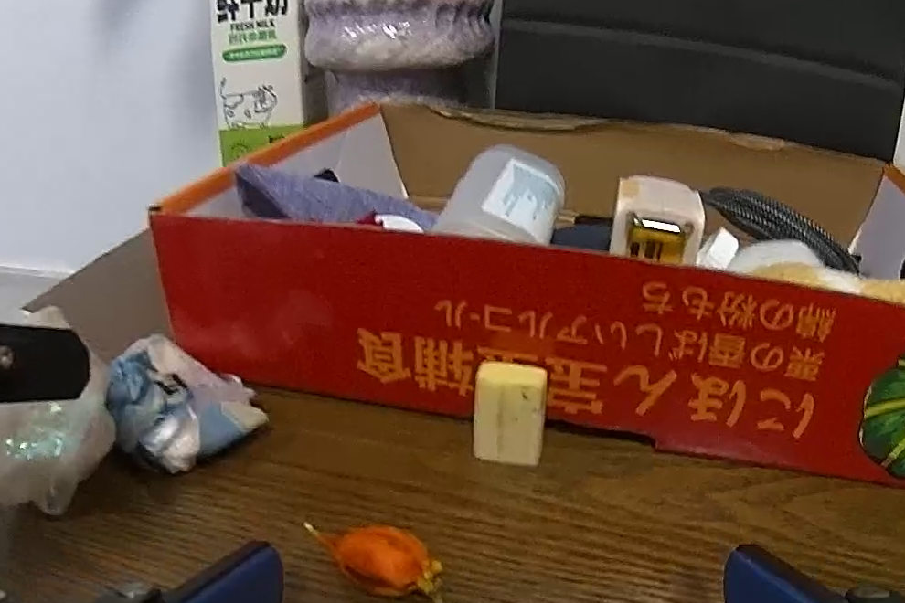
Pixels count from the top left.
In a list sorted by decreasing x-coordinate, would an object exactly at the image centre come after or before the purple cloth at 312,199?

Before

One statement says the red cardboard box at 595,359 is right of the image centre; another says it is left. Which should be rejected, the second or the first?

The second

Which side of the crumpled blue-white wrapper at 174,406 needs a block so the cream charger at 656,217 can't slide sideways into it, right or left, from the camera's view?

Right

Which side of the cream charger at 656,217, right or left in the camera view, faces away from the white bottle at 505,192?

Right

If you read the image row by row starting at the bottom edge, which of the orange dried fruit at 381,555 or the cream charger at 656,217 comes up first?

The orange dried fruit

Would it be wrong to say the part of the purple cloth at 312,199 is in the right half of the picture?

Yes

